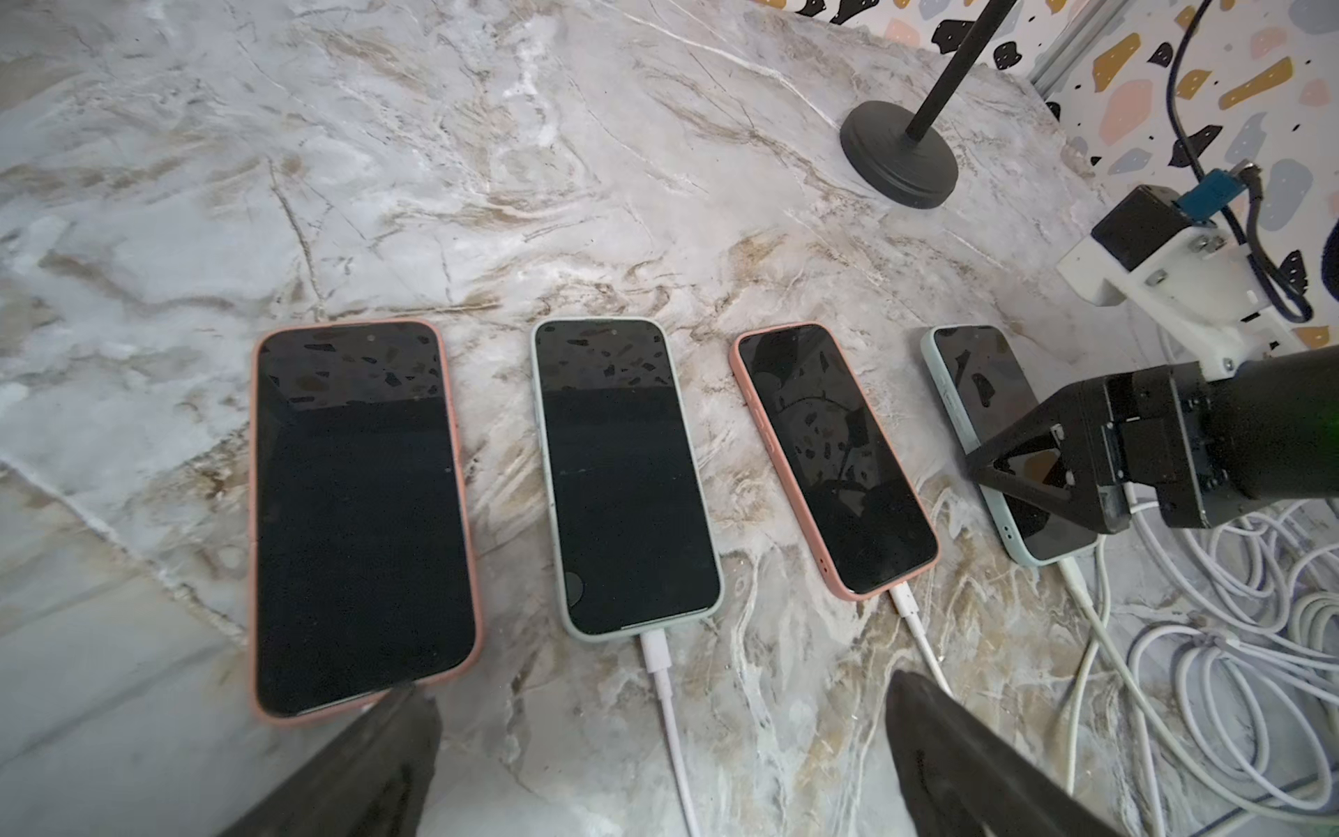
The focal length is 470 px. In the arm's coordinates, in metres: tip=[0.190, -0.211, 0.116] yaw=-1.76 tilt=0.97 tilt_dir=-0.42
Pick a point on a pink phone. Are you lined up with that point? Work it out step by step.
Pink phone: pixel (872, 538)
Where the gripper would land if lowered straight down: (577, 694)
Offset right in the picture ≈ 0.146 m
Offset up in the picture ≈ 0.066 m
Picture right, in the arm's axes = (cos(yaw), sin(yaw)) = (cos(-1.76), sin(-1.76)) = (-0.188, -0.982)
Picture up, in the arm's axes = (-sin(yaw), cos(yaw)) = (0.982, -0.188)
Move = offset right × picture right + offset up × picture up = 0.146 × (-0.188, -0.982) + 0.066 × (0.982, -0.188) = (0.037, -0.156) m
Goal = tip + move = (0.190, -0.211) + (0.037, -0.156) = (0.227, -0.367) m
Length of the move = √(0.037² + (-0.156)²) = 0.160 m
Lined up (within 0.02 m)? 0.160 ≥ 0.02, so no
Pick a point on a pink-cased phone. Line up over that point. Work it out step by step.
Pink-cased phone: pixel (839, 588)
Where the gripper would land if lowered straight down: (577, 694)
Offset right in the picture ≈ 0.123 m
Offset up in the picture ≈ 0.042 m
Picture right, in the arm's axes = (cos(yaw), sin(yaw)) = (cos(-1.76), sin(-1.76)) = (-0.188, -0.982)
Picture up, in the arm's axes = (-sin(yaw), cos(yaw)) = (0.982, -0.188)
Move = offset right × picture right + offset up × picture up = 0.123 × (-0.188, -0.982) + 0.042 × (0.982, -0.188) = (0.018, -0.129) m
Goal = tip + move = (0.190, -0.211) + (0.018, -0.129) = (0.208, -0.340) m
Length of the move = √(0.018² + (-0.129)²) = 0.130 m
Lined up already (within 0.02 m)? 0.130 ≥ 0.02, so no
